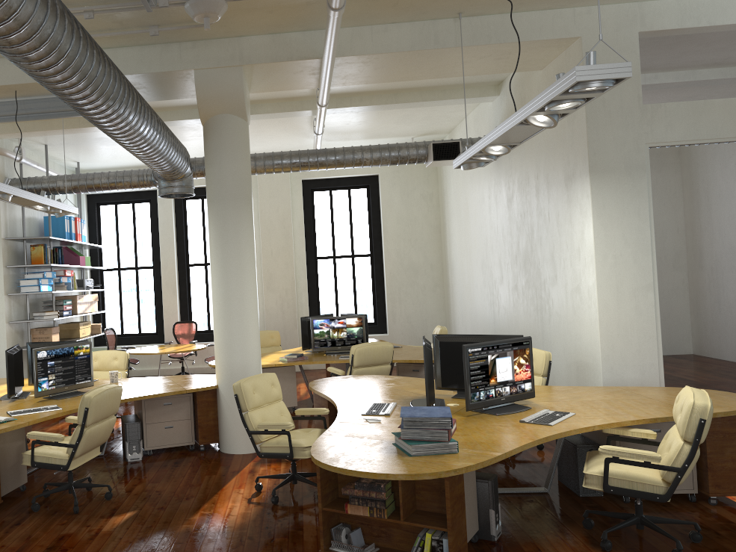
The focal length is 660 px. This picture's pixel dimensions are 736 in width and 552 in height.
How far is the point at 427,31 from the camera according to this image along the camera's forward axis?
7023mm

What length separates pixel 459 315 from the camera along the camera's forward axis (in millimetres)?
12906

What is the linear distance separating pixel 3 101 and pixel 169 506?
505 centimetres

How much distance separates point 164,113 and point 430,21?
4.24 m

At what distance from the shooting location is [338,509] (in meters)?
4.28

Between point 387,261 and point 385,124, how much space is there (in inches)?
129

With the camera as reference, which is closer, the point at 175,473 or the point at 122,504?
the point at 122,504

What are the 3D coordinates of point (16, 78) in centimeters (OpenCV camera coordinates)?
(-375, -214, 656)

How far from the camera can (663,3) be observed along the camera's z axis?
7263 millimetres

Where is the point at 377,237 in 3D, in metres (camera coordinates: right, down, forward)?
(0.18, -0.79, 14.11)

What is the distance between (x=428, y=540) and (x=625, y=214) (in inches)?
173

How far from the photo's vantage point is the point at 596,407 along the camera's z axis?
5629 millimetres

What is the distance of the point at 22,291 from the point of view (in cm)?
988

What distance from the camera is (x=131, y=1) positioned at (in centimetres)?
566

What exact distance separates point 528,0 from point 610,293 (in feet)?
9.79

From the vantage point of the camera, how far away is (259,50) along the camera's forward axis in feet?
22.4

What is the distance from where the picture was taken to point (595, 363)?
23.9ft

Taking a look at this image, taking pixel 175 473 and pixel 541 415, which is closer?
pixel 541 415

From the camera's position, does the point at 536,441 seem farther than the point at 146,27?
No

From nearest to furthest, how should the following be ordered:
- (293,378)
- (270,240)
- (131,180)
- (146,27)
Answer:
(146,27) → (293,378) → (131,180) → (270,240)

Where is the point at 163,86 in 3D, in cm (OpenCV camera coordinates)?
(-229, -216, 721)

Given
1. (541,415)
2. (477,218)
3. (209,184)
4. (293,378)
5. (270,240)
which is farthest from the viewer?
(270,240)

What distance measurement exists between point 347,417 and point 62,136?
7605 mm
